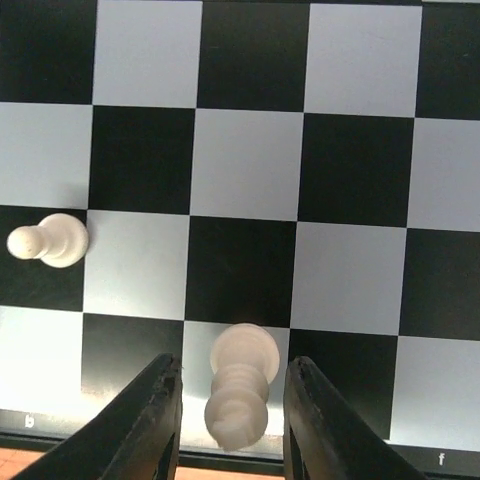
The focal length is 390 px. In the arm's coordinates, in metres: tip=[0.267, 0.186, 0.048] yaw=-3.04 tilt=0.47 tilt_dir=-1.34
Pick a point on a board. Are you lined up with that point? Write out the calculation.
Board: at (324, 172)
Where the gripper would land: (237, 371)
Gap right in the image ≈ 0.024 m
Gap up in the image ≈ 0.051 m
Image right, in the arm's axes = (cos(yaw), sin(yaw)) = (cos(-3.04), sin(-3.04)) = (-0.995, -0.101)
Image up, in the arm's axes = (-sin(yaw), cos(yaw)) = (0.101, -0.995)
Move = gap right * image right + gap up * image up = 0.024 * (-0.995, -0.101) + 0.051 * (0.101, -0.995) = (-0.019, -0.053) m
Goal = tip + move = (0.267, 0.186) + (-0.019, -0.053) = (0.248, 0.133) m
Length of the move = sqrt((-0.019)^2 + (-0.053)^2) = 0.056 m
Lined up (within 0.02 m)? 0.056 >= 0.02, so no
